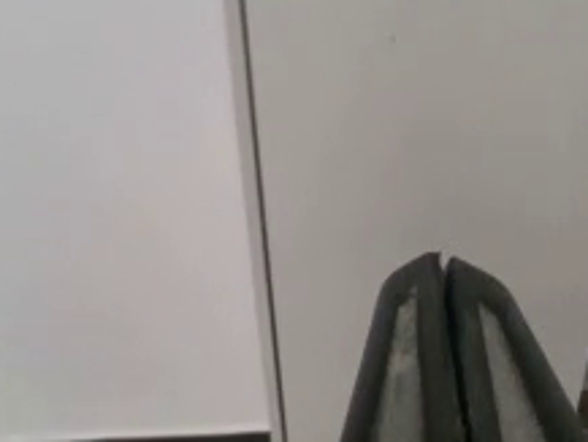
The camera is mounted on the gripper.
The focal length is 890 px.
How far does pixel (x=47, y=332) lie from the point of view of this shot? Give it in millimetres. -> 897 mm
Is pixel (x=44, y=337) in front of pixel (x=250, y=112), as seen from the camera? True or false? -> false
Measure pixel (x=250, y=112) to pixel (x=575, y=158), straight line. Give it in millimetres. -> 182 mm
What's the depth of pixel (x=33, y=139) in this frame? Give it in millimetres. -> 771 mm
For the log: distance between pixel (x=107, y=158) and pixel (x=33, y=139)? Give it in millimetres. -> 60 mm
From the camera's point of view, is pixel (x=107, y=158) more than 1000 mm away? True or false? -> false
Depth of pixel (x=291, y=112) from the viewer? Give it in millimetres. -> 469 mm
